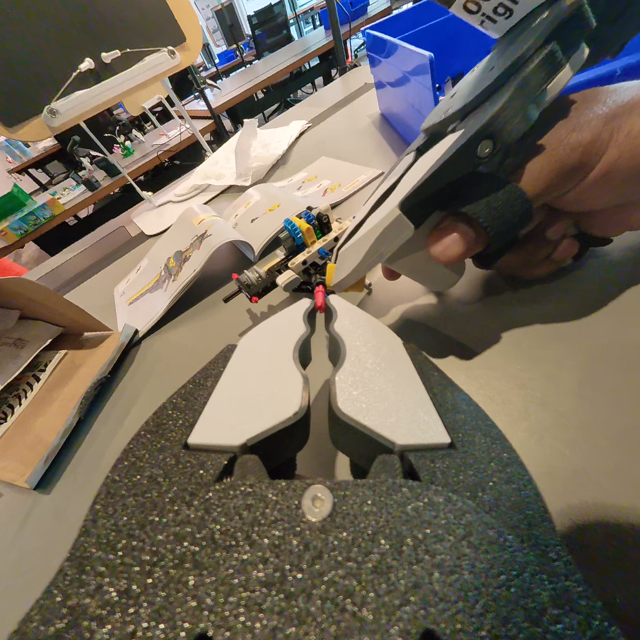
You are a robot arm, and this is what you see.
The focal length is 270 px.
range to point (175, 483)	2in
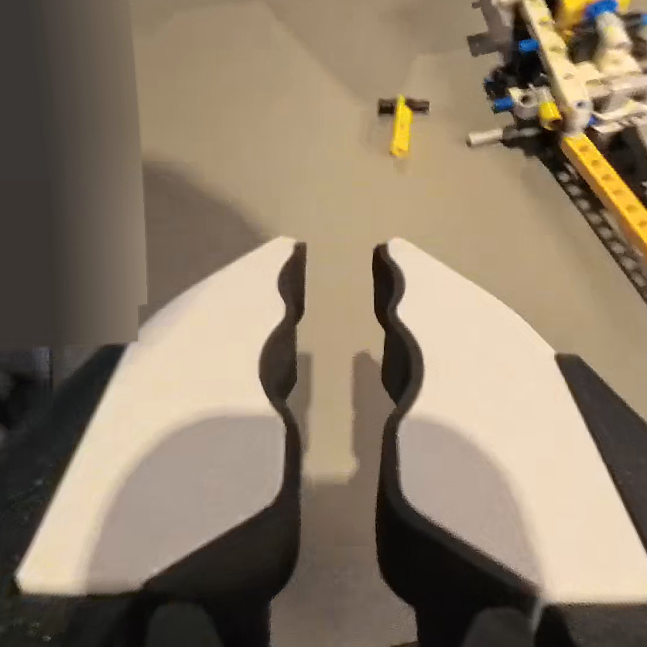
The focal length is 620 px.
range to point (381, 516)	3in
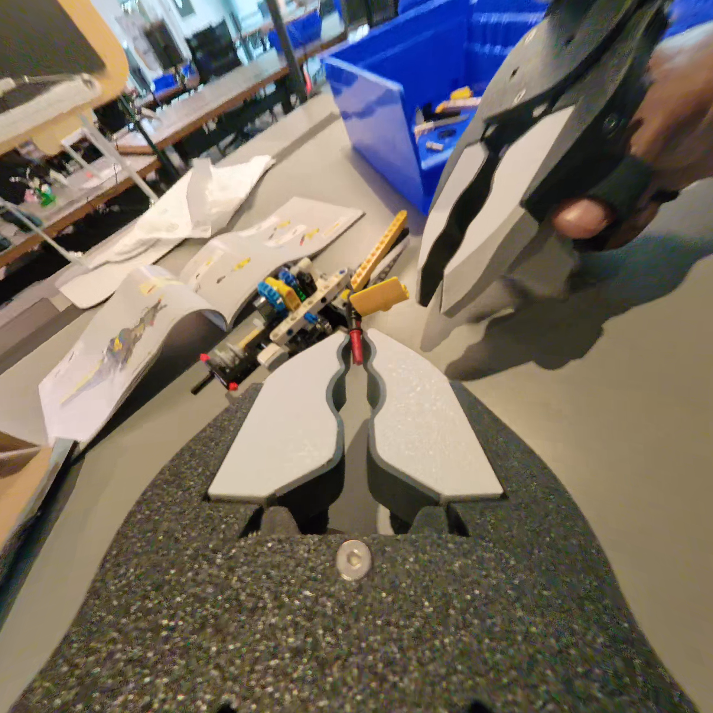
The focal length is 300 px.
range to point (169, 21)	179in
